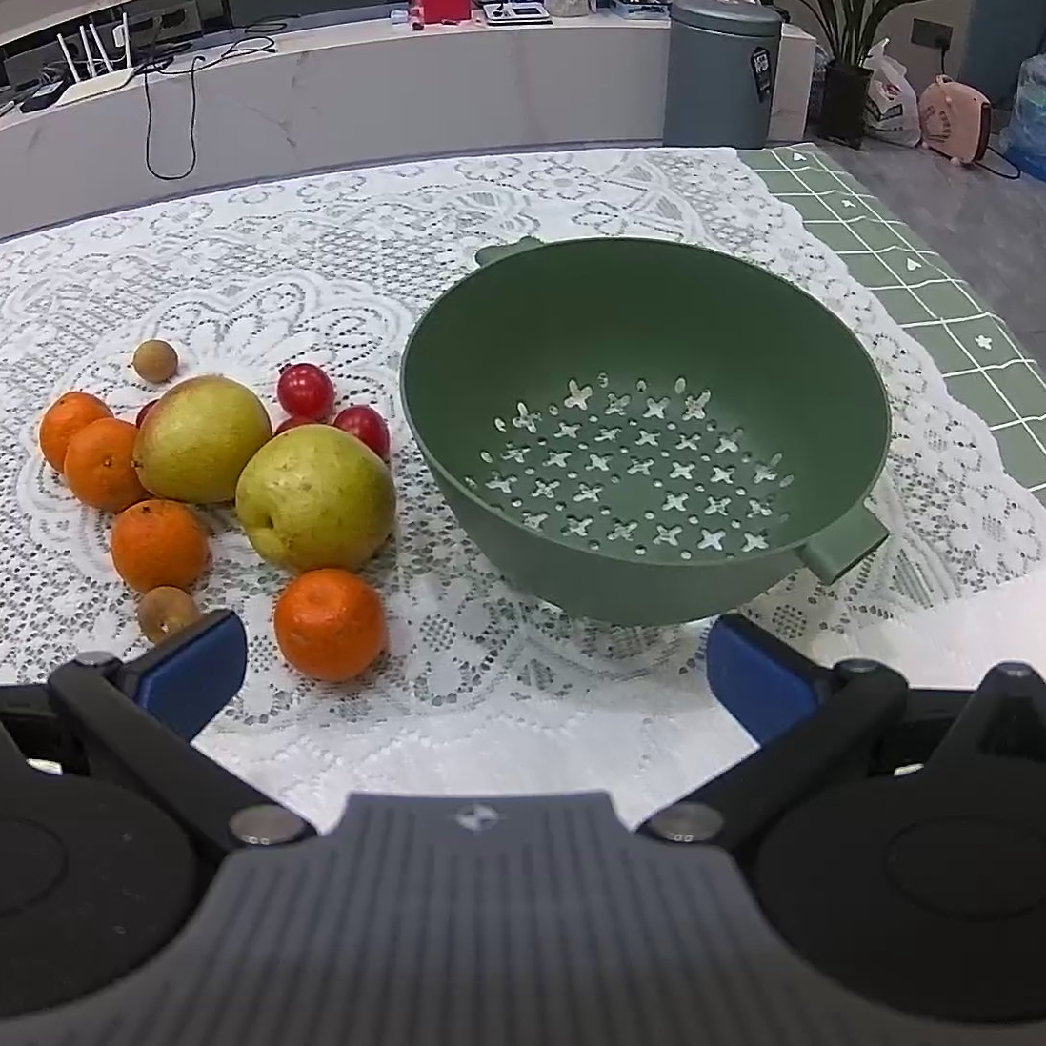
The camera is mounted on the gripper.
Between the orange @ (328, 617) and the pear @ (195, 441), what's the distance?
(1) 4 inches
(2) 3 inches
1
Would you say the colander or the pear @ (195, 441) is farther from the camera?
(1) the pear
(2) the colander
2
